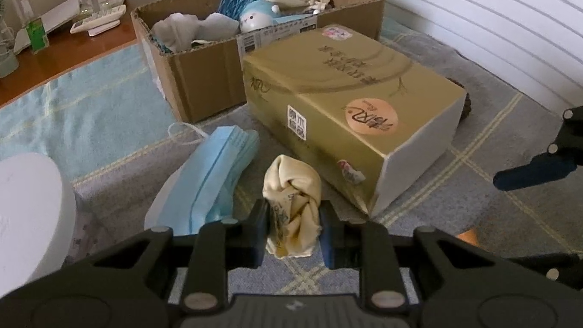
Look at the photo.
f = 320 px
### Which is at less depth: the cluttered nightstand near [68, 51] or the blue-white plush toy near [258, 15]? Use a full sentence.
Of the cluttered nightstand near [68, 51] and the blue-white plush toy near [258, 15], the shallower in depth is the blue-white plush toy.

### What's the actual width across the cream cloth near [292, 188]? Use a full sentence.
The real width of the cream cloth near [292, 188] is roughly 2.2 cm.

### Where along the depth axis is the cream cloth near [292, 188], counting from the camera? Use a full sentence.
Relative to the camera, the cream cloth near [292, 188] sits at a depth of 15.2 cm.

